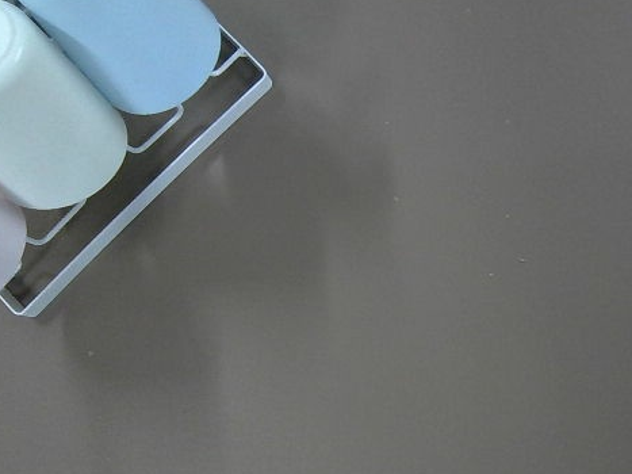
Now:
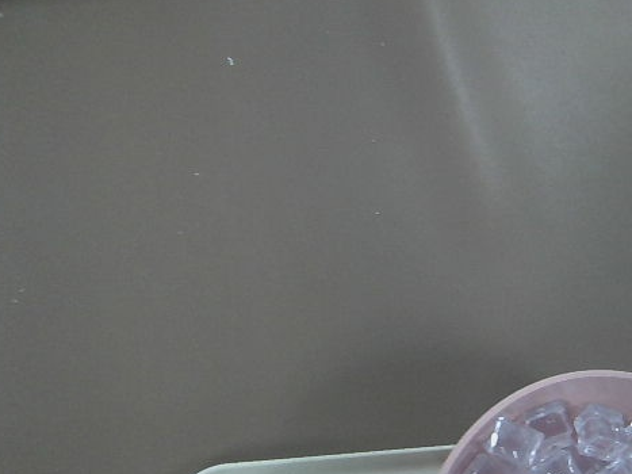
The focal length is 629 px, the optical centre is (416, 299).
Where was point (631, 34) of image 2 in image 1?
out of view
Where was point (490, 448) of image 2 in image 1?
out of view
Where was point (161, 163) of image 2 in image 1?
out of view
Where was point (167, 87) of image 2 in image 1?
out of view
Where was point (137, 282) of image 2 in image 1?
out of view
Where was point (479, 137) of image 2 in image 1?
out of view
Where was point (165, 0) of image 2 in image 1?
out of view
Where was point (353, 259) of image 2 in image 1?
out of view
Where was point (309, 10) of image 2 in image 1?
out of view
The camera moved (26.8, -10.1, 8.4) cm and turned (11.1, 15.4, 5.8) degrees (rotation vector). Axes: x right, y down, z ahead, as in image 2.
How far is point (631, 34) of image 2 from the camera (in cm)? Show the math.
Same point in image 1: out of view, so can't triangulate
Estimated depth ≈ 53.0 cm
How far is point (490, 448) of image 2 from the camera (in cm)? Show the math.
Same point in image 1: out of view, so can't triangulate
Estimated depth ≈ 32.5 cm
